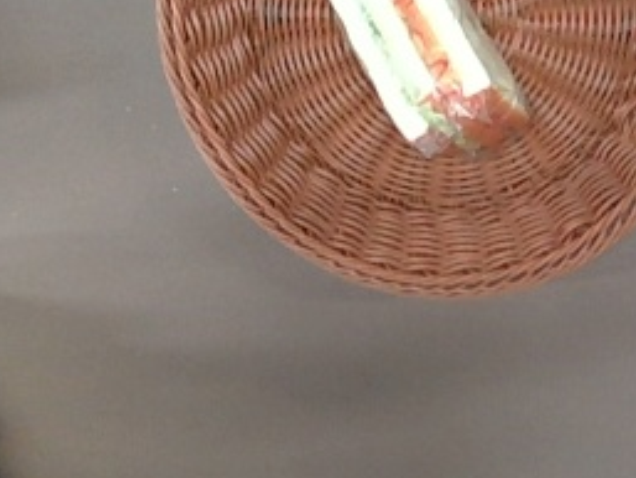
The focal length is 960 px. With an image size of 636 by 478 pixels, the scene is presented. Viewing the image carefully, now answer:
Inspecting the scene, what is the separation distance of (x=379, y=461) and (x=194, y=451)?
0.416ft

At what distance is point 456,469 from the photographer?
0.630m

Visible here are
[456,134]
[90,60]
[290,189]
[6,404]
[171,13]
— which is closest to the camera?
[456,134]

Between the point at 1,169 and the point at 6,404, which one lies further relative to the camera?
the point at 6,404

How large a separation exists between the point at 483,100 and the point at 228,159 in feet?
0.536

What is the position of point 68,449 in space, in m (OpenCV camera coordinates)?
(-0.169, 0.145, 0.680)

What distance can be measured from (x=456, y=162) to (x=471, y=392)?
0.505 ft

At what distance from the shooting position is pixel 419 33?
1.480ft

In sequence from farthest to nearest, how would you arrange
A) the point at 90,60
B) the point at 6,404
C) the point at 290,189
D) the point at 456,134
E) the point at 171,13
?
the point at 6,404
the point at 90,60
the point at 290,189
the point at 171,13
the point at 456,134

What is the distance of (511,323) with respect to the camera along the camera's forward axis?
0.593m

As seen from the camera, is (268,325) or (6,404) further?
(6,404)

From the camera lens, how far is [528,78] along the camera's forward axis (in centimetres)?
53.5

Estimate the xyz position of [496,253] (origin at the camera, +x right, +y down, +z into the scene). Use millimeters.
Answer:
(101, 8, 540)

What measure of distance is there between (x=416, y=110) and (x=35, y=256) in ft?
1.002

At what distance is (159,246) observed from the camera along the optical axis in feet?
2.040

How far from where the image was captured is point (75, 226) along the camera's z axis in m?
0.629

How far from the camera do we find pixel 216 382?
64.4 cm

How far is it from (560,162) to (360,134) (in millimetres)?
116

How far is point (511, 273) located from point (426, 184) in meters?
0.076

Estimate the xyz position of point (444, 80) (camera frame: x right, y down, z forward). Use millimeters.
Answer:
(57, -70, 436)

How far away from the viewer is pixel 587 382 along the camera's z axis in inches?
23.41

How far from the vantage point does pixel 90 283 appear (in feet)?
2.095

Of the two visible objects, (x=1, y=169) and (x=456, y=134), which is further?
(x=1, y=169)
